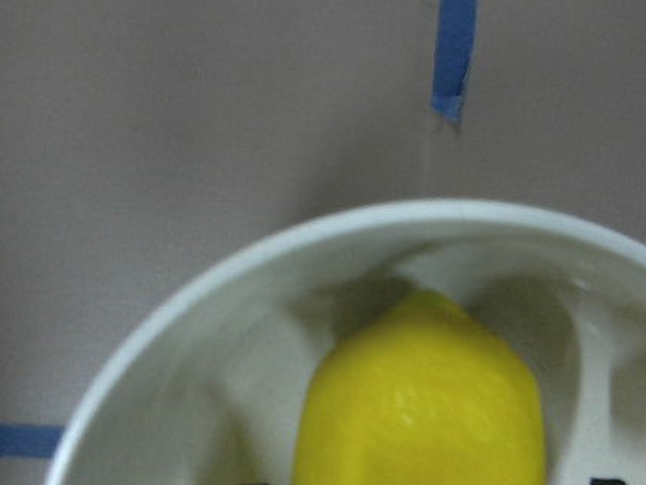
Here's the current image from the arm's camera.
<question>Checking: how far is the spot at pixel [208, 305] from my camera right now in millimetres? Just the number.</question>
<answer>131</answer>
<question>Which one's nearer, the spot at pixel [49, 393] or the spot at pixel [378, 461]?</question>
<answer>spot at pixel [378, 461]</answer>
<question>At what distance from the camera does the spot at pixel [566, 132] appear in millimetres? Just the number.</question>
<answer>183</answer>
